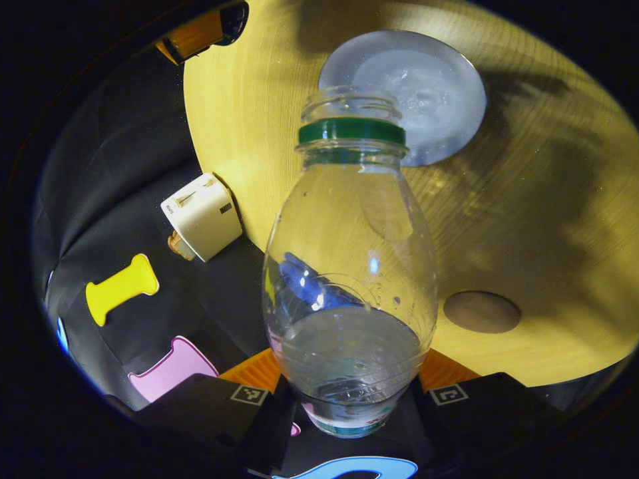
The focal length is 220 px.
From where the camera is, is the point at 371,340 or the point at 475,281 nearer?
the point at 371,340

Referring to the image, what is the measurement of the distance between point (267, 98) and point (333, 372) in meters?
0.265

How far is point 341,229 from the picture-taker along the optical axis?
0.218ft

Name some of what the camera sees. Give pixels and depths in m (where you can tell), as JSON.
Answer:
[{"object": "bottle", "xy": [350, 279], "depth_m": 0.067}, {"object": "round coaster", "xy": [482, 311]}]

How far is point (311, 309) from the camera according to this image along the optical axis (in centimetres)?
7.0

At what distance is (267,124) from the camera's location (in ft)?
0.691

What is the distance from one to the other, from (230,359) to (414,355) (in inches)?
17.13

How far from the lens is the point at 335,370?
6.8 cm

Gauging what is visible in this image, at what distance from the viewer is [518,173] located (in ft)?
0.268

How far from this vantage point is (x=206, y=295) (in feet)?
1.512

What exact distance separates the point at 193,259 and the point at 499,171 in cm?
60.1

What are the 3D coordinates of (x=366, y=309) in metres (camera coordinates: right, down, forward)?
(0.016, 0.027, 0.068)

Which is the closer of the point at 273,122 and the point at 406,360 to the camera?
the point at 406,360

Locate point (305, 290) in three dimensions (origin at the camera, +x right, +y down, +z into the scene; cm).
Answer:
(-0.5, 1.9, 7.0)

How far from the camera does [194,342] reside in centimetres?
36.5

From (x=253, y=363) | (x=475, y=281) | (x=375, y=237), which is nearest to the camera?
(x=375, y=237)

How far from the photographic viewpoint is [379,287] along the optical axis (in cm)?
6.7
